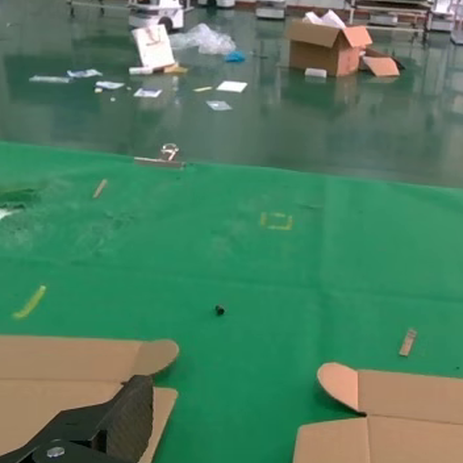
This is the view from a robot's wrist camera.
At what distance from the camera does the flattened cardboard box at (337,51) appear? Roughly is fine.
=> about 3969 millimetres
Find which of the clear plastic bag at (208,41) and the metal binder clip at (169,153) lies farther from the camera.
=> the clear plastic bag
